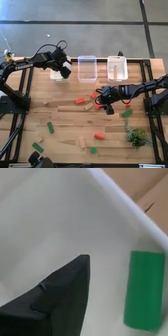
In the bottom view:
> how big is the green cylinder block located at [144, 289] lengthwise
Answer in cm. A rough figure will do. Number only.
6
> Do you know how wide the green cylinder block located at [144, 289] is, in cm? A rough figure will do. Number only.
3
